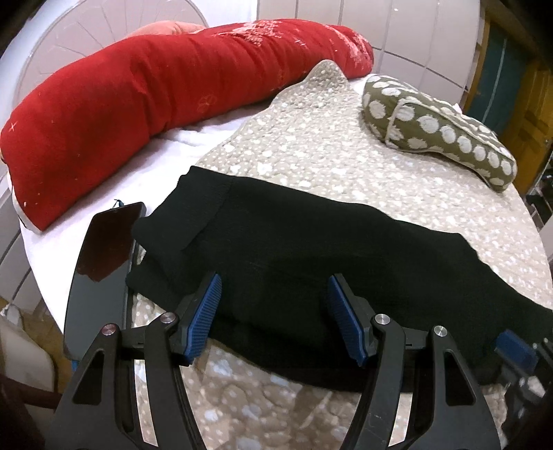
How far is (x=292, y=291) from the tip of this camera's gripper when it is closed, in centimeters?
1.5

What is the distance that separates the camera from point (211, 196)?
6.96 inches

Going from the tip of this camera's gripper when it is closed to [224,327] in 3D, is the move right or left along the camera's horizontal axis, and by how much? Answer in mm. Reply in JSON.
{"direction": "left", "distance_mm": 31}

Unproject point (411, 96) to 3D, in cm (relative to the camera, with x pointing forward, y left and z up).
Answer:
(25.5, -23.3, 21.9)

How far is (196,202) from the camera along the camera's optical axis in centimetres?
17.1

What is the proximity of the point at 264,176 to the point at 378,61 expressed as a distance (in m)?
2.072

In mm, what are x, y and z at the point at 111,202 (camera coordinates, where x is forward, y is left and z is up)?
(205, 199, 30)

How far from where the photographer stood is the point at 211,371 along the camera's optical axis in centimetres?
10.9

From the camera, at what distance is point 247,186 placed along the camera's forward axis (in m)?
0.181

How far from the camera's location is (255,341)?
0.390 ft

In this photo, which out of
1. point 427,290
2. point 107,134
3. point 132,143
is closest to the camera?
point 427,290

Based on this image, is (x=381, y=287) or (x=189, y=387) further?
(x=381, y=287)

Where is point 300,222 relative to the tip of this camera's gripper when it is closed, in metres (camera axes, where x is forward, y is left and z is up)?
(0.032, -0.021, 0.038)

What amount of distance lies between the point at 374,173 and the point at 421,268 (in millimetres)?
165

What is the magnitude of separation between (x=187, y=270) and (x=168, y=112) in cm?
24.0

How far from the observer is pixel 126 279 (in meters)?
0.131

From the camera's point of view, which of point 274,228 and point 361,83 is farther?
point 361,83

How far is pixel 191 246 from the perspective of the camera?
0.146m

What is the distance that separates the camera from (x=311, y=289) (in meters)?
0.134

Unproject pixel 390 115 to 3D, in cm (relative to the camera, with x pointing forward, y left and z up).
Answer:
(28.6, -19.8, 18.8)

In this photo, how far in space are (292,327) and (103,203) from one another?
0.840ft

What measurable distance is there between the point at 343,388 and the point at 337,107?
0.507m

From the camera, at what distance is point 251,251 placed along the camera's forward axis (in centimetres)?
14.8

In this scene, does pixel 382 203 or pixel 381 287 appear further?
pixel 382 203

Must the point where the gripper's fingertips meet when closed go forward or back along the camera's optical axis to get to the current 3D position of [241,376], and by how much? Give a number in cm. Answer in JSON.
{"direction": "back", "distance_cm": 2.1}

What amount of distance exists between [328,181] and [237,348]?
19.6 centimetres

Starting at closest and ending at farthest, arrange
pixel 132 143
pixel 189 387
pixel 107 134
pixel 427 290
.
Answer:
pixel 189 387, pixel 427 290, pixel 107 134, pixel 132 143
